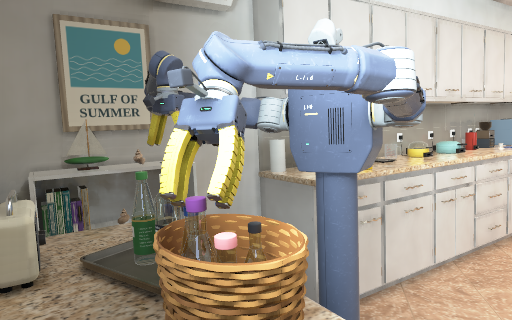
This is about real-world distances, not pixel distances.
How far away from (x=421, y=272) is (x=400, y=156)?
3.396 ft

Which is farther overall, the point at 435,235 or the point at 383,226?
the point at 435,235

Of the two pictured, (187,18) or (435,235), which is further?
(435,235)

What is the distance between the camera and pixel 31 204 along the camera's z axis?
0.882 metres

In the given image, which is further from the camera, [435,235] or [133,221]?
[435,235]

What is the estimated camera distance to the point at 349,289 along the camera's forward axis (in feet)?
4.118

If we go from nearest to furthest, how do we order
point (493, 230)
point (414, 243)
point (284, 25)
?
point (284, 25), point (414, 243), point (493, 230)

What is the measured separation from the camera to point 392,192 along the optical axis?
2452 millimetres

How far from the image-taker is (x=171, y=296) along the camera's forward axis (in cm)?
44.0

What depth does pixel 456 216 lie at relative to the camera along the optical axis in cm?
290.2

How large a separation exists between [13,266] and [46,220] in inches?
42.30

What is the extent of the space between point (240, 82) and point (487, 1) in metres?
4.123

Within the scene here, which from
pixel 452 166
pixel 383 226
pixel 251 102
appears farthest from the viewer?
pixel 452 166

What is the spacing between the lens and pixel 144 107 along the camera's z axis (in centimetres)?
211.2

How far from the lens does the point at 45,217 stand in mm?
1664

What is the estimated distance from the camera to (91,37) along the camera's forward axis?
1.942 meters

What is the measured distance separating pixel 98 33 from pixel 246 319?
6.567 ft

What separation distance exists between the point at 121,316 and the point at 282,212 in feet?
5.989

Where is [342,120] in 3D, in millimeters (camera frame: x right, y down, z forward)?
(283, -129, 1152)

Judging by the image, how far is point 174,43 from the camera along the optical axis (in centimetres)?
221.3

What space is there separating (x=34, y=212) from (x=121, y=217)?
1111 millimetres

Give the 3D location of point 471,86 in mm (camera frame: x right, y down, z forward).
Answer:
(2110, -720, 3444)

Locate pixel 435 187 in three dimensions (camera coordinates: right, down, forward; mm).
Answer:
(1394, 214, 2731)
